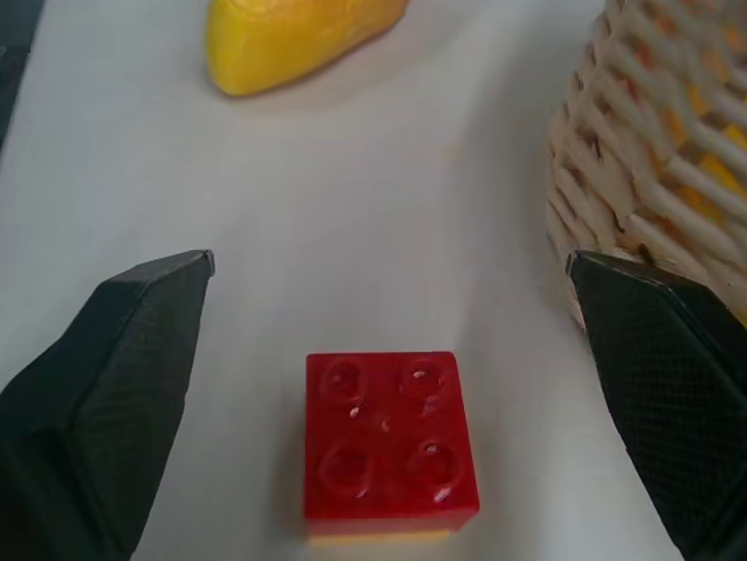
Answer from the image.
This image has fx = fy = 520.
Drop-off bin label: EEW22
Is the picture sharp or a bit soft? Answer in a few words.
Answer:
A bit soft and blurry.
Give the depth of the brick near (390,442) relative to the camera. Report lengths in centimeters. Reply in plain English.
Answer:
10.2 centimetres from the camera.
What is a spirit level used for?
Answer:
A spirit level is used to check whether a surface is level or upright.
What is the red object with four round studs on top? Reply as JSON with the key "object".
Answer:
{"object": "toy brick"}
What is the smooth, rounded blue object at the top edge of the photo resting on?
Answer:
The smooth, rounded object at the top edge is yellow, not blue, and it rests on a pale surface.
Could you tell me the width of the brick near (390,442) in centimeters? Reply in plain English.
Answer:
My estimate is 3.2 centimetres.
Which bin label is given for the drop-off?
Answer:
The drop-off bin label is EEW22.
